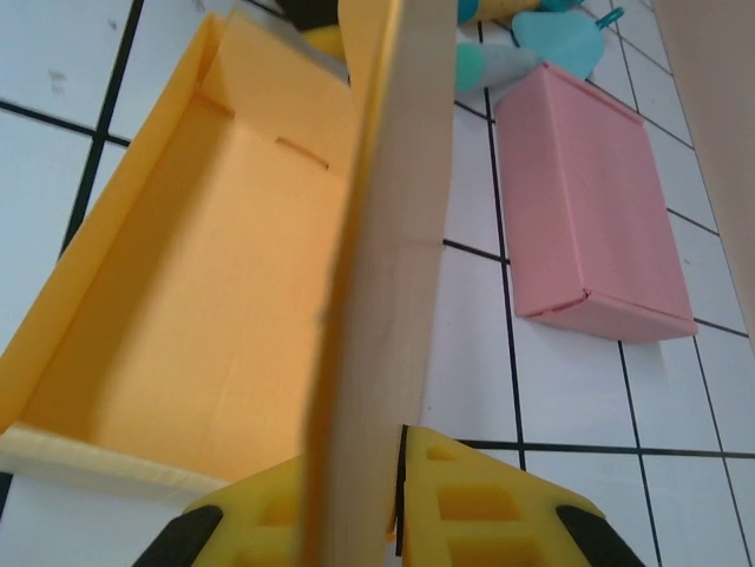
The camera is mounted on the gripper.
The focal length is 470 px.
I need to move sideways to line up with the pink box at [596, 271], and the move is 0.108 meters to the right.
Only counting the approach direction, the pink box at [596, 271] is forward of the fingertip plane by 0.145 meters.
